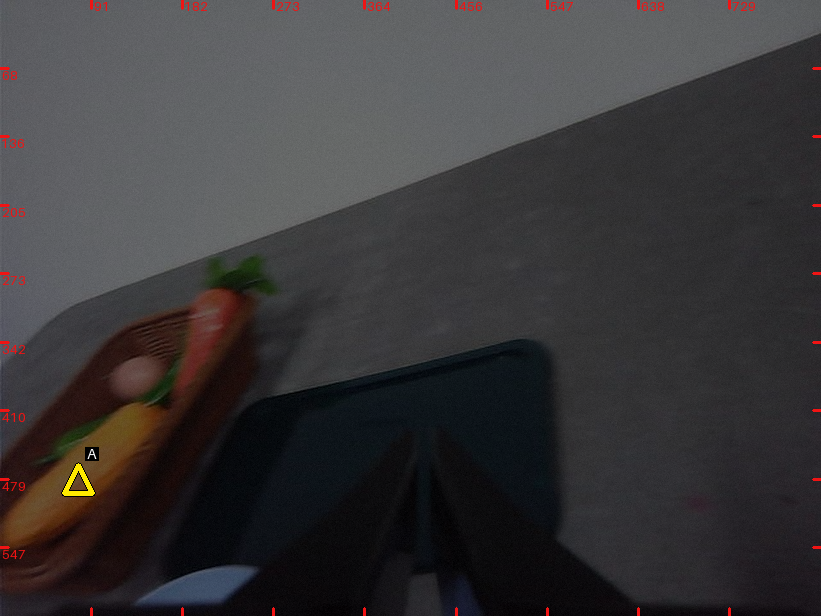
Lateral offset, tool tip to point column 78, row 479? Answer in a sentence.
Compared with the fingertips, point column 78, row 479 sits off to the side by 0.261m left.

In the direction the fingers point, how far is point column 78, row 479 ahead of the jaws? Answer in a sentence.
The forward distance from the fingertips along the gripper's pointing direction to point column 78, row 479 is 0.260m.

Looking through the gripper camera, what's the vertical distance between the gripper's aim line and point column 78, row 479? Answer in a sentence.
According to the wrist camera, point column 78, row 479 sits relative to the claw's center line at 0.210m down.

